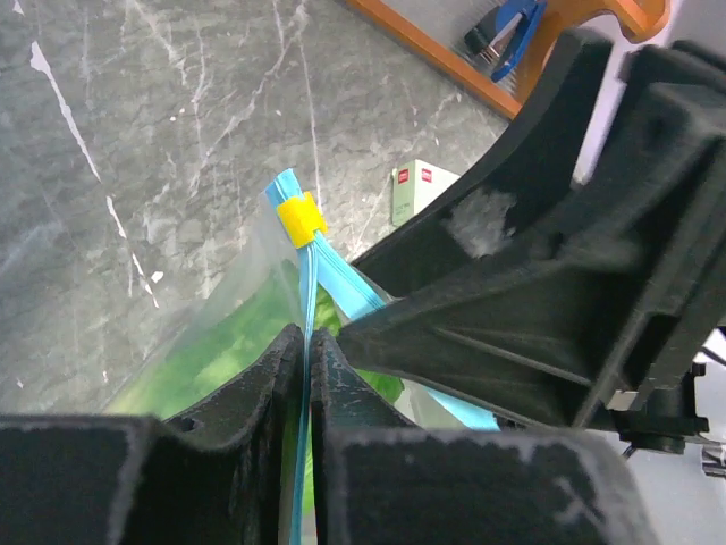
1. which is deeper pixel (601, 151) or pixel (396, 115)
pixel (396, 115)
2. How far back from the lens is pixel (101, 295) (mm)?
309
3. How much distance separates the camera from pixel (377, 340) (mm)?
156
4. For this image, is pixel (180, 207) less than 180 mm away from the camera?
no
